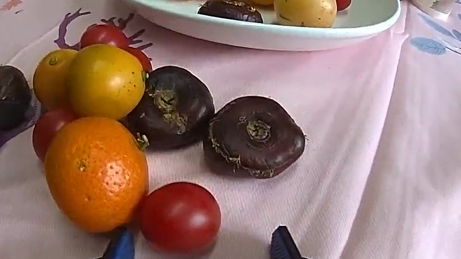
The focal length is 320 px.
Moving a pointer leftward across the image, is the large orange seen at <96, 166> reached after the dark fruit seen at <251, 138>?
Yes.
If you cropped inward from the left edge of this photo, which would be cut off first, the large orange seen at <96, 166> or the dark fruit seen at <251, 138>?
The large orange.
